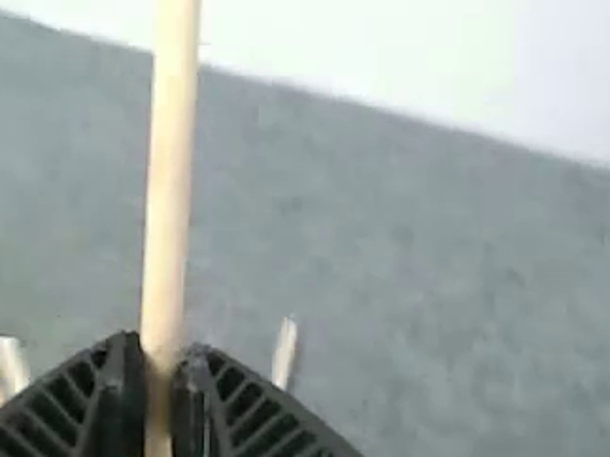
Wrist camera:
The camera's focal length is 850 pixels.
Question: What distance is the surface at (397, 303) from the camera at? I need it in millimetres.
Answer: I'd estimate 481 millimetres.

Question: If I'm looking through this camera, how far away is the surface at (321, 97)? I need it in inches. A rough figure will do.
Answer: That's 23 inches.

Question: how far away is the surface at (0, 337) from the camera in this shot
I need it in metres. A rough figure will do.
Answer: That's 0.43 metres.

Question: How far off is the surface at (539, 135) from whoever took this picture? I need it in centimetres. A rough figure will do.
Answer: Depth: 56 centimetres.

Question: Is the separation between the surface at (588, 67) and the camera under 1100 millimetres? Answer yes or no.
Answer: yes

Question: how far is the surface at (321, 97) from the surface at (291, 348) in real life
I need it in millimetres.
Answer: Roughly 196 millimetres.

